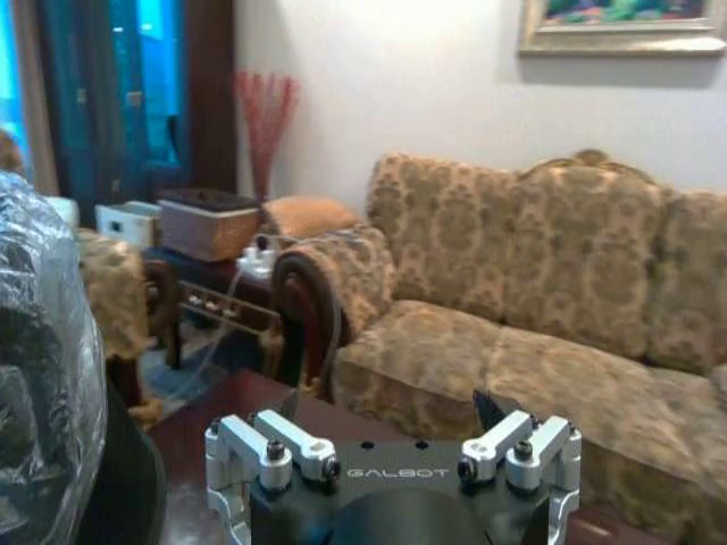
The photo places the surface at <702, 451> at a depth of 1.02 m.
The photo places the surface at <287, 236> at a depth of 1.81 m.
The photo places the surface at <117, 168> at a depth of 2.62 m.
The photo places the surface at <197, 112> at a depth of 2.28 m.
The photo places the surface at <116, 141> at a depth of 2.59 m.
